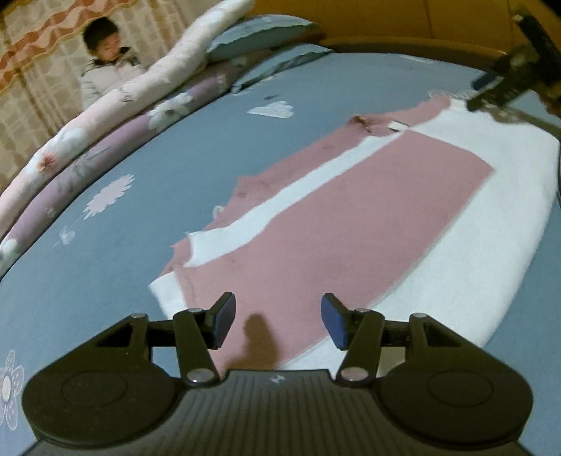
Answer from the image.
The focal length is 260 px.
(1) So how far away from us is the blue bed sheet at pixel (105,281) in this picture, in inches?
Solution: 11.7 inches
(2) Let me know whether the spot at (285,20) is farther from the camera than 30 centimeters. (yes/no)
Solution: yes
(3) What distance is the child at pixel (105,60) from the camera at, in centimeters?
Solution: 90.2 centimeters
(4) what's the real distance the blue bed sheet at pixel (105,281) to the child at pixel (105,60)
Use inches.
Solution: 52.4 inches
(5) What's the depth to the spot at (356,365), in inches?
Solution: 2.5 inches
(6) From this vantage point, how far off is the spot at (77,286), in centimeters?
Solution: 31.0 centimeters
